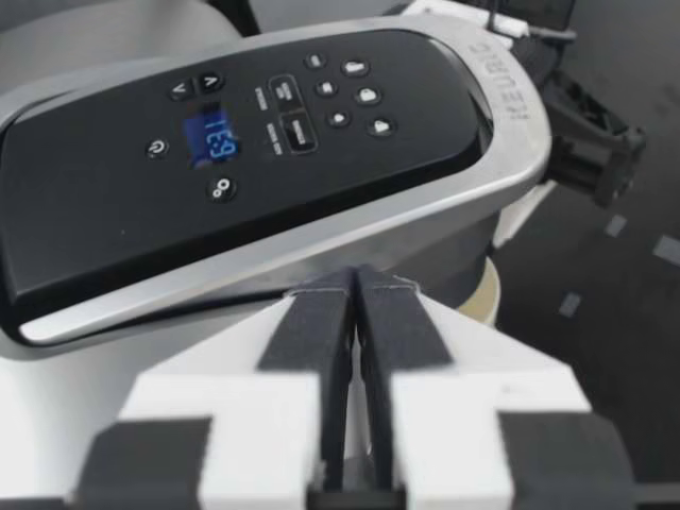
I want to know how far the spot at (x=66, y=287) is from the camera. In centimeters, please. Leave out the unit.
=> 21.6
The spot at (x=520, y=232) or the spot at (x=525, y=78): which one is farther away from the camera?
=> spot at (x=520, y=232)
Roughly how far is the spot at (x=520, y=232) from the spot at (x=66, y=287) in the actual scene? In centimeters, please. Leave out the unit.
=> 40.3
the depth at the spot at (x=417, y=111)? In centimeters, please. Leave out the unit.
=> 24.1
